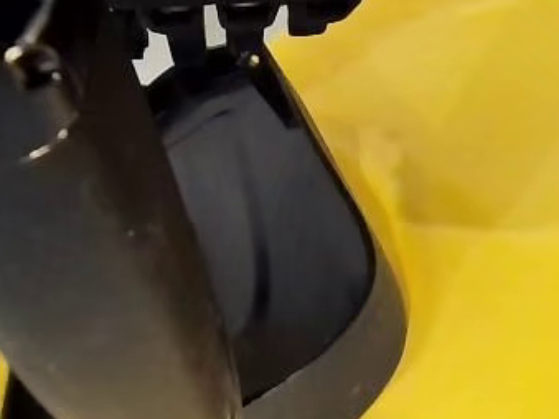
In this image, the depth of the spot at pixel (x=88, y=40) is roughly 6 centimetres.
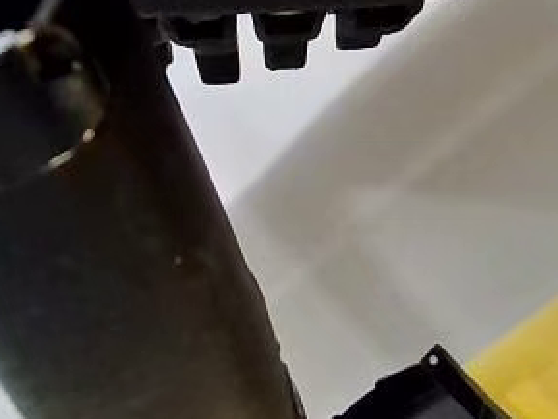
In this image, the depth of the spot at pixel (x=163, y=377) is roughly 7 centimetres.
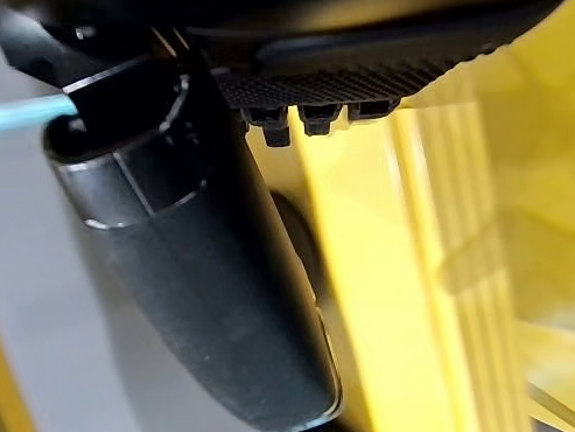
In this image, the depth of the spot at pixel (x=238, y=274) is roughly 6 centimetres.
